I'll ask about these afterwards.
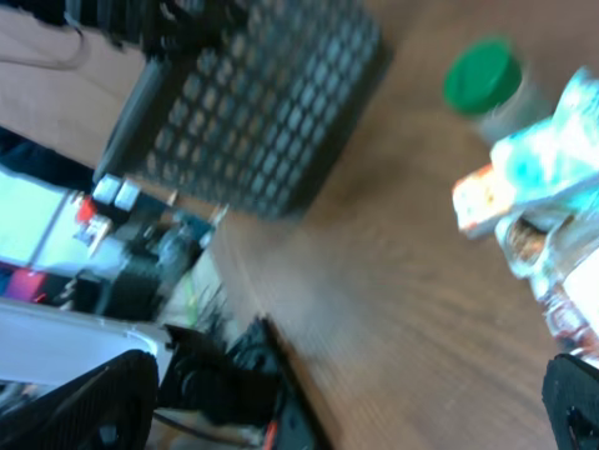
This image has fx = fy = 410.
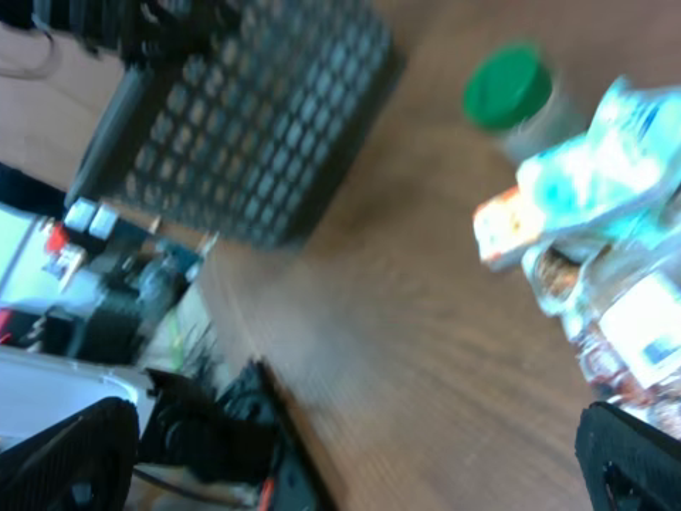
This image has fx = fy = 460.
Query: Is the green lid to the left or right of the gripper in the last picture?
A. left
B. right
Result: B
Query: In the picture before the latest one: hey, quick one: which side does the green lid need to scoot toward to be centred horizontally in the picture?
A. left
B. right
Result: A
